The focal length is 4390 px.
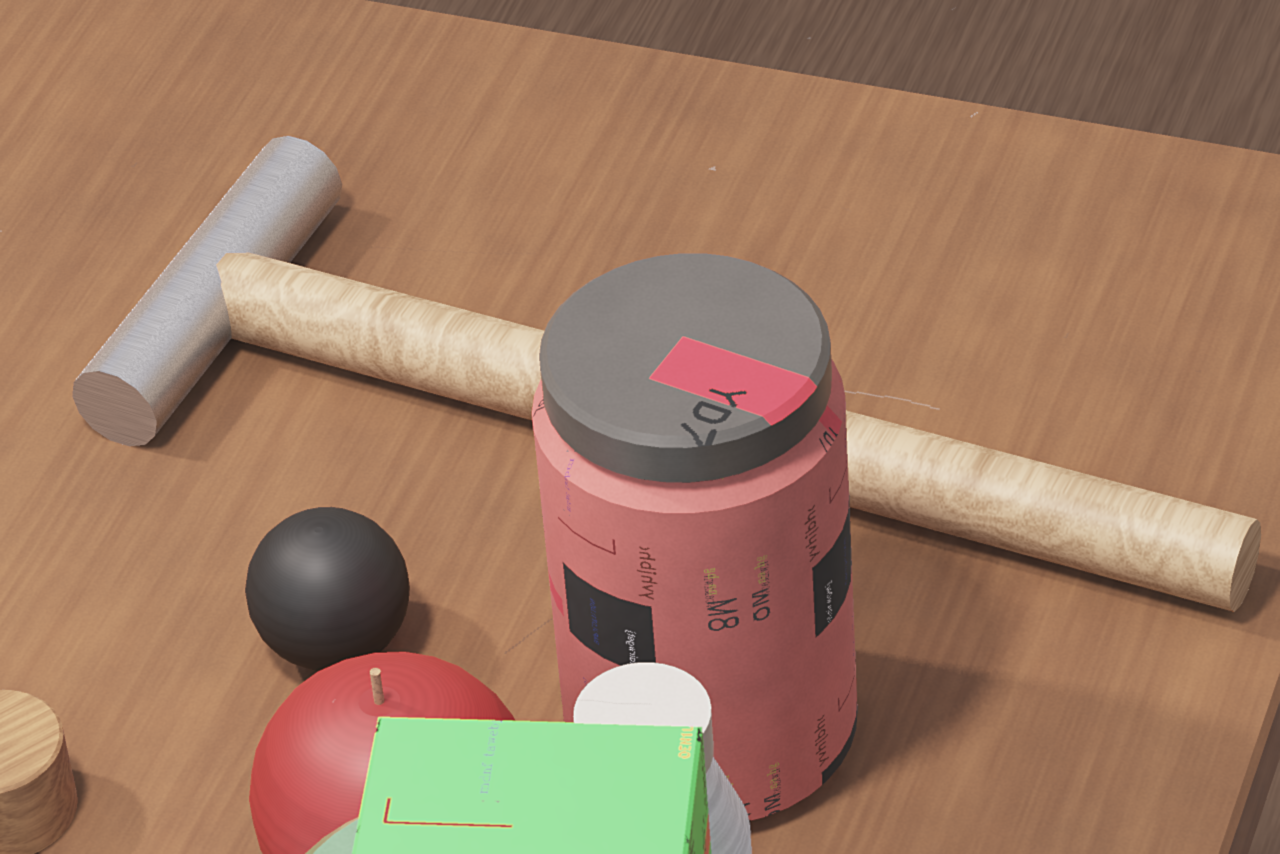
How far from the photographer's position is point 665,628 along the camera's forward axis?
41.39 inches

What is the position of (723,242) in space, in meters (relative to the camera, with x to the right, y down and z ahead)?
(0.024, -0.053, 1.273)

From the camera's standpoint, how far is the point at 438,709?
41.50 inches

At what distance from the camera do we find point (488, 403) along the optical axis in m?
1.213

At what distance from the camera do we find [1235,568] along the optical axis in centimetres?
113.4

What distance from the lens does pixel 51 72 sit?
4.436 feet

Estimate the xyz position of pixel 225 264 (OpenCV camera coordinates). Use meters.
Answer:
(-0.117, -0.046, 1.239)

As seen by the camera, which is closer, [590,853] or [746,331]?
[590,853]

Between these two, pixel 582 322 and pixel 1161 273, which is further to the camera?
pixel 1161 273

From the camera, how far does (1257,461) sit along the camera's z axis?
1192 mm

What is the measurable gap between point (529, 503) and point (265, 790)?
0.165m

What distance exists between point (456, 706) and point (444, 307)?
193mm

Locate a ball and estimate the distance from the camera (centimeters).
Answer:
[327, 587], 112.4 centimeters

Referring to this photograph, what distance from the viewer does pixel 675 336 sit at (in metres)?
1.040

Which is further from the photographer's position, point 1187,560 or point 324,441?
point 324,441

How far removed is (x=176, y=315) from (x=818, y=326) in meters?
0.252

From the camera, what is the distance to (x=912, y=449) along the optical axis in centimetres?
116.6

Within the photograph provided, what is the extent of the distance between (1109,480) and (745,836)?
0.711 ft
